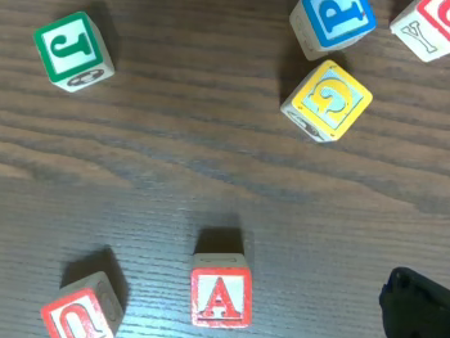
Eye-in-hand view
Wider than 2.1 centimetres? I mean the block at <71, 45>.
Yes
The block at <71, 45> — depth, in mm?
Roughly 214 millimetres
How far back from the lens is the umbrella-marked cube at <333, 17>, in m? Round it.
Roughly 0.21 metres
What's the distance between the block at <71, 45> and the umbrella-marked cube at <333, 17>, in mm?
Roughly 133 millimetres
